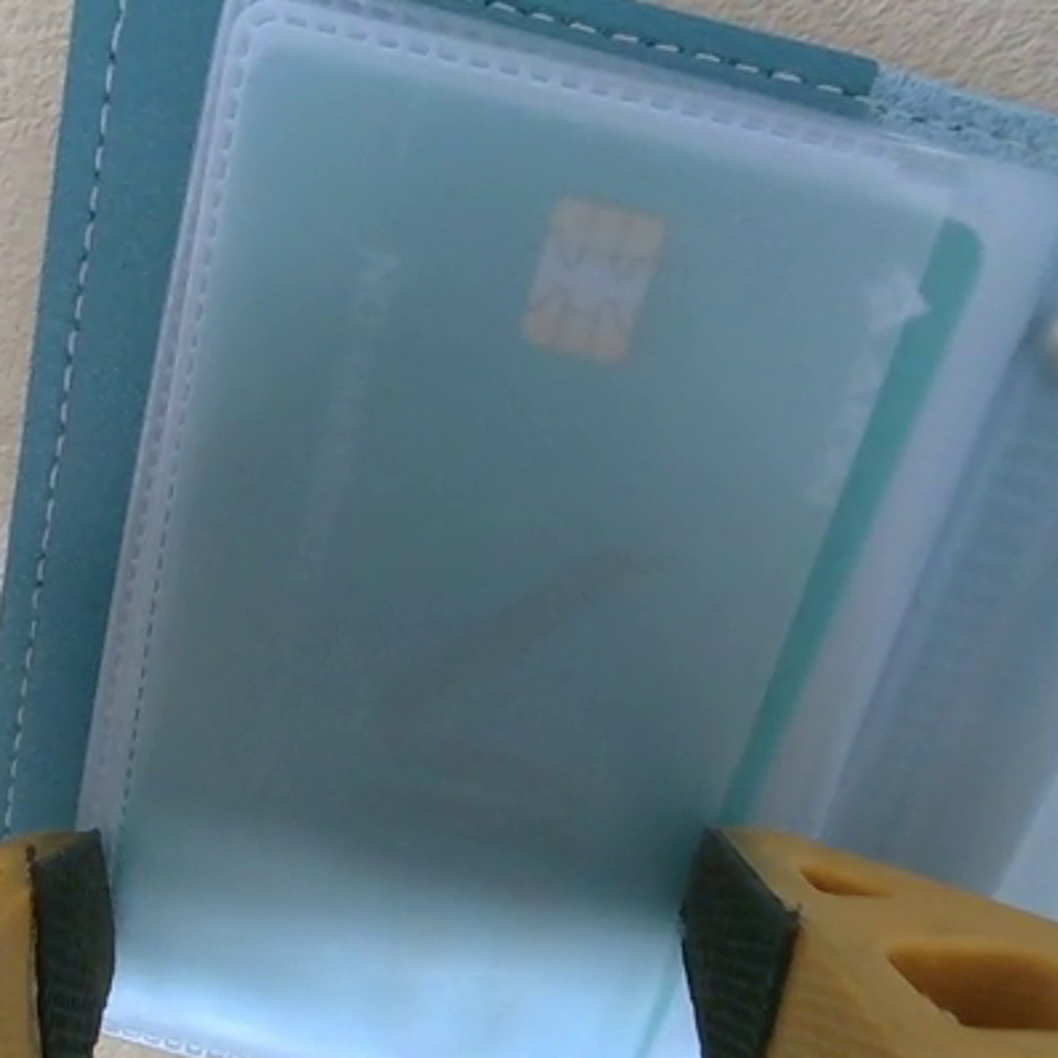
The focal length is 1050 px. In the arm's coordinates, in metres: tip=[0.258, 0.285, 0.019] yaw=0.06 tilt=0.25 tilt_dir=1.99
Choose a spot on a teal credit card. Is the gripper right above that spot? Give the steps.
Teal credit card: at (555, 339)
Going straight down, the gripper lands at: (402, 872)
Offset right in the picture: about 0.012 m
Offset up in the picture: about 0.048 m
Picture right, in the arm's axes = (cos(yaw), sin(yaw)) = (cos(0.06), sin(0.06)) = (0.998, 0.060)
Picture up, in the arm's axes = (-sin(yaw), cos(yaw)) = (-0.060, 0.998)
Move = offset right * picture right + offset up * picture up = 0.012 * (0.998, 0.060) + 0.048 * (-0.060, 0.998) = (0.009, 0.049) m
Goal = tip + move = (0.258, 0.285) + (0.009, 0.049) = (0.267, 0.334) m
Distance to move = sqrt(0.009^2 + 0.049^2) = 0.050 m
Lined up (within 0.02 m)? 0.050 >= 0.02, so no
